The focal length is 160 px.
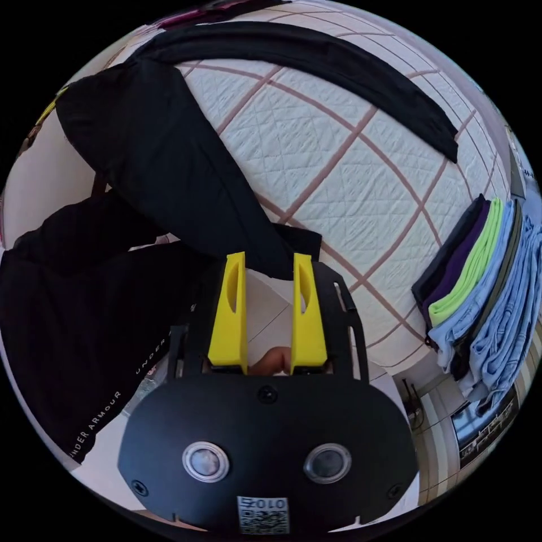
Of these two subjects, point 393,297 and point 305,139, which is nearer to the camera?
point 305,139

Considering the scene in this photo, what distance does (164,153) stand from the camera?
8.99 inches

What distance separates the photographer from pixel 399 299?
32.3 centimetres

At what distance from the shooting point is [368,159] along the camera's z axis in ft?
0.730

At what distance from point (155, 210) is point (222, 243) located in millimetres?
180

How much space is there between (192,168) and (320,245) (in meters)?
0.297

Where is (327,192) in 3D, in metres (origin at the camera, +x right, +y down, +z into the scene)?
(0.103, -0.154, 0.260)

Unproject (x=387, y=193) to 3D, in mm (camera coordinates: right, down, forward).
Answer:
(232, -166, 242)

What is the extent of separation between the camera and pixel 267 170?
252 millimetres

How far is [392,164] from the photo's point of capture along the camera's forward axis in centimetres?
21.6

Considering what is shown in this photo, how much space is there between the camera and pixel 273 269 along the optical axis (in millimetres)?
304

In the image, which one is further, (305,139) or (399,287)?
(399,287)

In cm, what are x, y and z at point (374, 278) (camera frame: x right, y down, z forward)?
(22.7, 0.4, 31.0)

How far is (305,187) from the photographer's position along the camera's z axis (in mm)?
260

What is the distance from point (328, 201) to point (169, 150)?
349 millimetres

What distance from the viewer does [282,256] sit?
287 mm

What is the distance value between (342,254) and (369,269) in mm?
74

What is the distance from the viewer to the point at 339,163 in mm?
235

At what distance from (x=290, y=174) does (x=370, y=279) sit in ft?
0.899

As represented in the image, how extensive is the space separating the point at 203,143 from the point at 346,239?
0.339 m
